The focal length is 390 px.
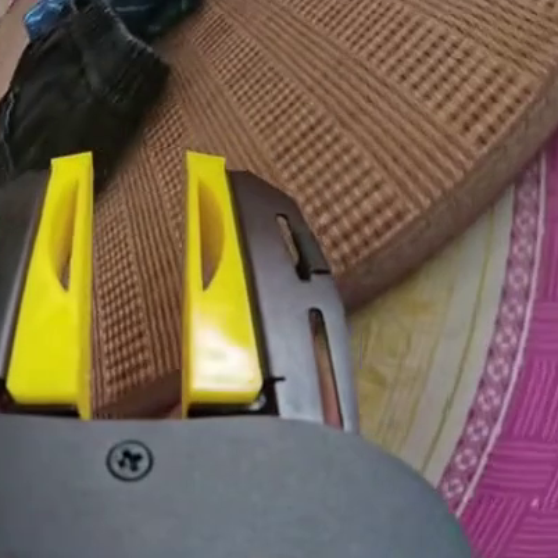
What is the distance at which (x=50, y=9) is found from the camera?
468 mm

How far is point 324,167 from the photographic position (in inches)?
11.01

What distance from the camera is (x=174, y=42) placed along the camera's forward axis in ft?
1.41

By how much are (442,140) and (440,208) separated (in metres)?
0.04

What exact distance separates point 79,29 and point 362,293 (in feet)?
1.58

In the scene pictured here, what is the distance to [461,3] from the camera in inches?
9.77

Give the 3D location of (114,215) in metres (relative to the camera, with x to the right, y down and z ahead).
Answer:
(-0.169, -0.062, 0.385)

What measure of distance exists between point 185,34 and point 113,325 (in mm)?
360

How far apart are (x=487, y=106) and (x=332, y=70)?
13.0cm

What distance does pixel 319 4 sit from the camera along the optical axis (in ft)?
1.05

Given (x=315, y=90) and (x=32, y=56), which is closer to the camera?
(x=315, y=90)

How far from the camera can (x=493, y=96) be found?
22.7 centimetres

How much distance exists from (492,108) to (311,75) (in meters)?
0.15

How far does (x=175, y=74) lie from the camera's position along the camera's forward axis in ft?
1.33

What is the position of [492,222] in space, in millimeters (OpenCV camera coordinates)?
(130, -25, 231)

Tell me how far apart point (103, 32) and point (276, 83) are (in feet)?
0.86

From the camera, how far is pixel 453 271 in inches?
9.36

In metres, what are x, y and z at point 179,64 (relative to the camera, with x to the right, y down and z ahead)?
(-0.107, -0.249, 0.409)

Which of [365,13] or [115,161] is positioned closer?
[365,13]

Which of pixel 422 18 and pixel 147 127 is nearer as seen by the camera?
pixel 422 18

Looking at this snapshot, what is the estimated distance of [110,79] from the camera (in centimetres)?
38.2
